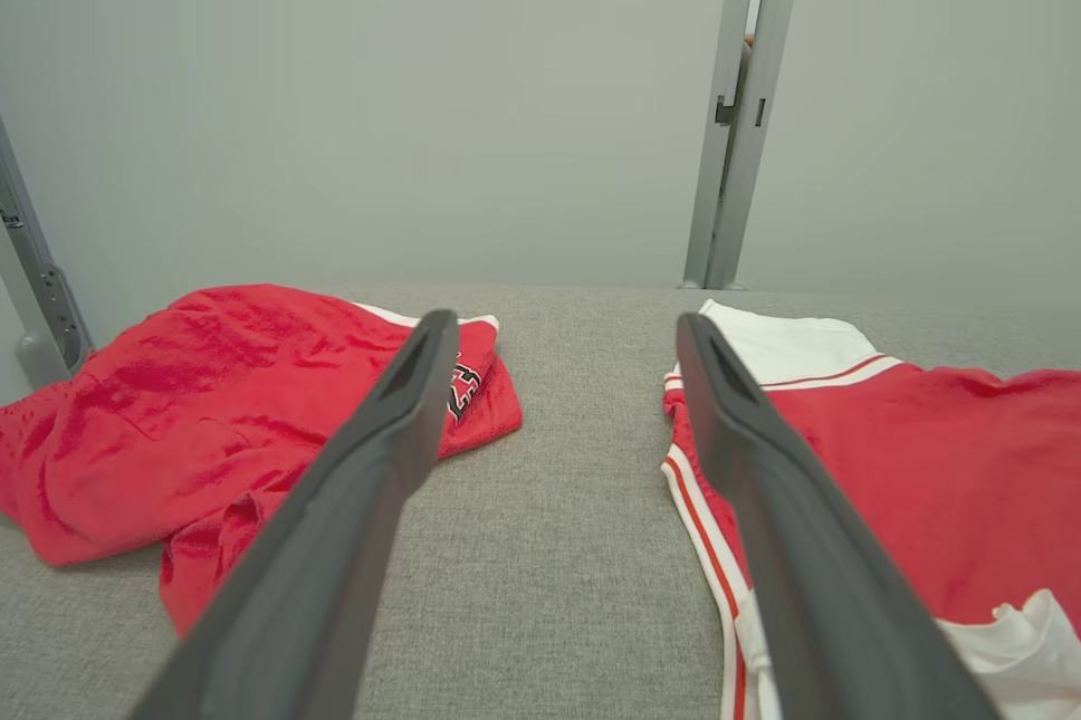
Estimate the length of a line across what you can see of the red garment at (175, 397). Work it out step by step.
True size: about 19.5 cm
Edges: (51, 563), (260, 285)
Size in pixels = sqrt((260 - 51)^2 + (563 - 285)^2) = 348 px
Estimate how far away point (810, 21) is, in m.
0.65
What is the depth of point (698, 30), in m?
0.66
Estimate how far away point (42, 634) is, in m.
0.21
